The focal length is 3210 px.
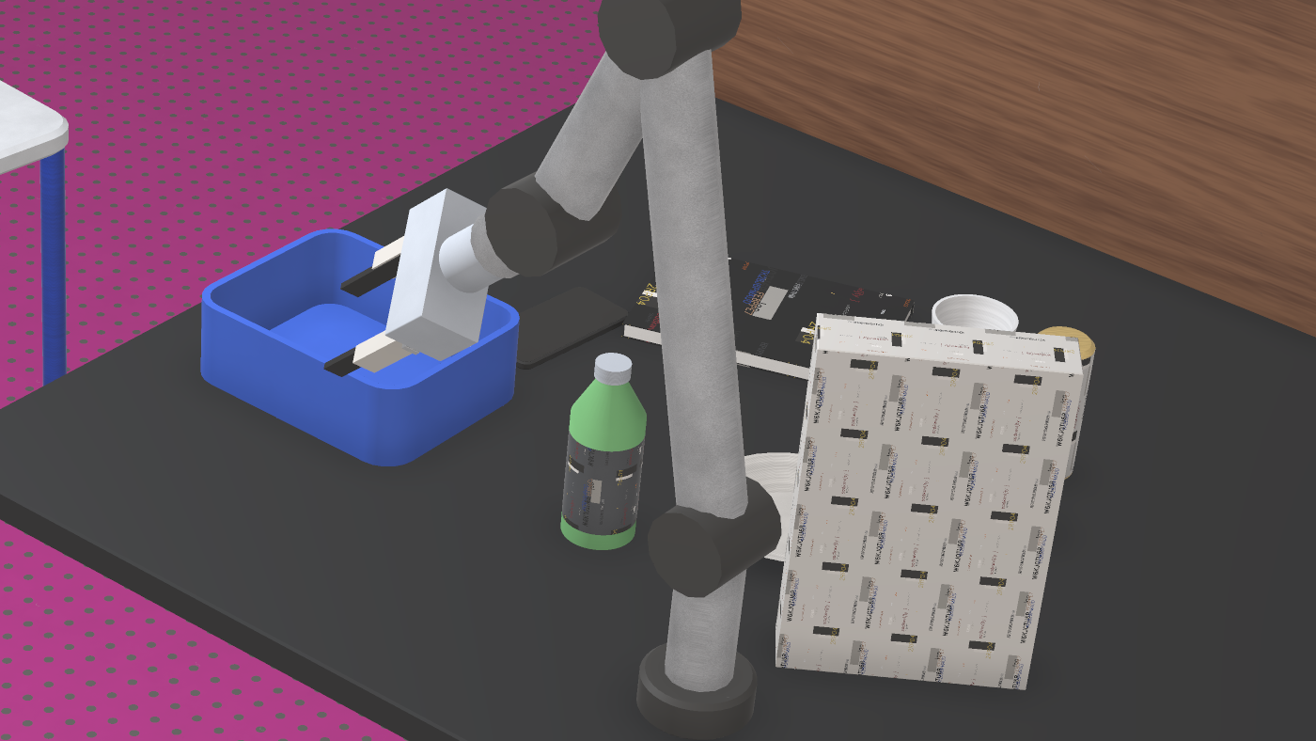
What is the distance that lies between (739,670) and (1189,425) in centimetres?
63.6

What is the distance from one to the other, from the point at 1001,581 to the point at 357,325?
0.728 m

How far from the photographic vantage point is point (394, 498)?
8.926 ft

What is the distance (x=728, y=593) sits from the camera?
242.7 centimetres

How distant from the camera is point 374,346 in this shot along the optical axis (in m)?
2.523

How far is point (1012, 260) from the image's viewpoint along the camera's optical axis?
3.172 m

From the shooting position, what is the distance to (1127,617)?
2667 mm

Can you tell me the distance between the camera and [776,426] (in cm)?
287.2

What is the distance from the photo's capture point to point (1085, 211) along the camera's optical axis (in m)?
3.198

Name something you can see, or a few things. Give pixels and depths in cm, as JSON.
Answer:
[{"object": "bin", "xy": [332, 327], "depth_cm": 294.4}, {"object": "box", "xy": [926, 500], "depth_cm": 247.6}]

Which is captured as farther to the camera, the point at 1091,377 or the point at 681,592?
the point at 1091,377

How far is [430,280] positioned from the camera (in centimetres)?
245.7

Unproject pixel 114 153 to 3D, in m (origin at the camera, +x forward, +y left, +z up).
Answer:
(4.562, 0.772, 0.308)

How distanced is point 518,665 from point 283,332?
52.8cm

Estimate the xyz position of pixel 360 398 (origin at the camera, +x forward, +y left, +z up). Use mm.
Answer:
(2736, 253, -24)

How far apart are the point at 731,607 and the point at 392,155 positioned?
7.514 feet

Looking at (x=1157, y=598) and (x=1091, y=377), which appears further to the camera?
(x=1091, y=377)

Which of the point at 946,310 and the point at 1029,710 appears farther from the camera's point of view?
the point at 946,310
